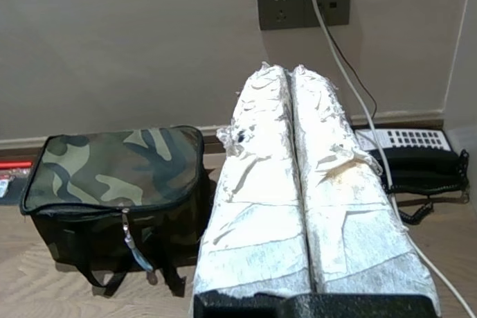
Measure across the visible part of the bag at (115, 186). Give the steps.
Real size ~ 27.9 cm
Edge pixels: (111, 132), (122, 280)
Size in the image = sqrt((122 - 111)**2 + (280 - 132)**2) = 148 px
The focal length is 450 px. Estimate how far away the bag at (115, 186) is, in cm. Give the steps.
Depth = focal length * real size / size in the image = 450 * 27.9 / 148 = 84.8 cm
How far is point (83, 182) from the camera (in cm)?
79.5
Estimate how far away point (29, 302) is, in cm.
81.1
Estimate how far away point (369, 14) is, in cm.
86.0
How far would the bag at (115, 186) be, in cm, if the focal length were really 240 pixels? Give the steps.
Depth = focal length * real size / size in the image = 240 * 27.9 / 148 = 45.2 cm
